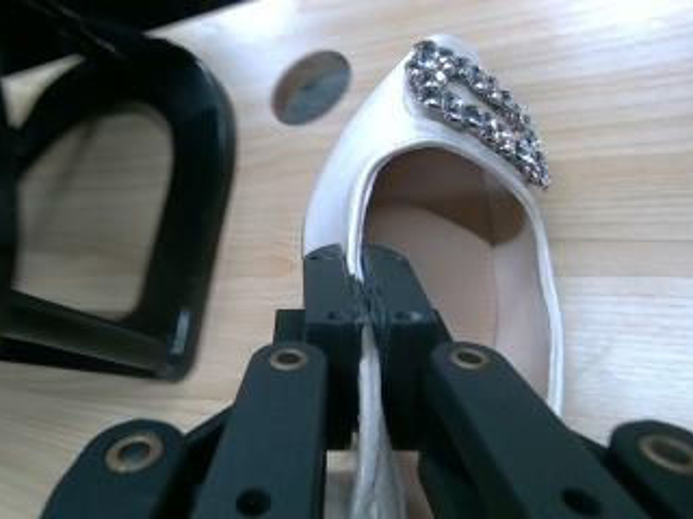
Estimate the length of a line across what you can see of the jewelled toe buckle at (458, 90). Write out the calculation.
Physical span ≈ 5.7 cm
Edges: (412, 56), (542, 154)
Span in pixels = √((542 - 412)² + (154 - 56)²) = 163 px
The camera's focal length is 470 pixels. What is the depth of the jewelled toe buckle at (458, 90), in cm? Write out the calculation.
Distance from the camera = focal length × physical span / span in pixels = 470 × 5.7 / 163 = 16.4 cm
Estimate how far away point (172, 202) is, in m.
0.262
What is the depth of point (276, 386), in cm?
6.6
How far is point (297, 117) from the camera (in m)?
0.261
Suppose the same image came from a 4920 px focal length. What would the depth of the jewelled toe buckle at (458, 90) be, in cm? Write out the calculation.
Distance from the camera = focal length × physical span / span in pixels = 4920 × 5.7 / 163 = 172.0 cm
